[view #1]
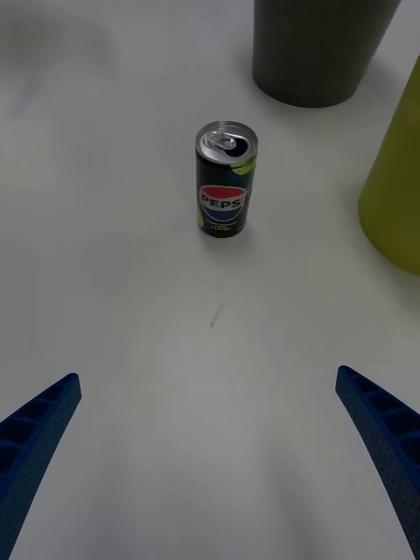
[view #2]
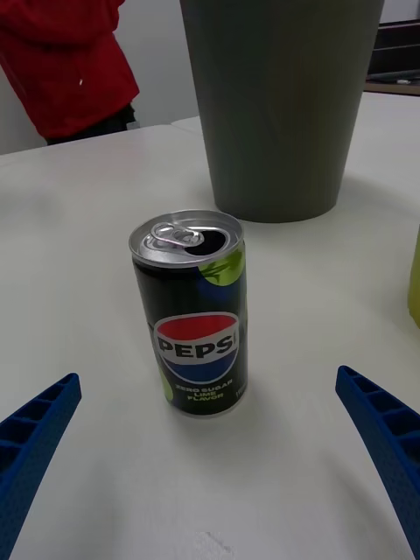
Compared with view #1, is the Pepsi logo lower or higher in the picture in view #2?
Lower
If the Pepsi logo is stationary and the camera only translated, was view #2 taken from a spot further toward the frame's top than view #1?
Yes
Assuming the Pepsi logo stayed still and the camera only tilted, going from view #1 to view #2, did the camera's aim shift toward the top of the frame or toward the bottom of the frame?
Toward the top of the frame
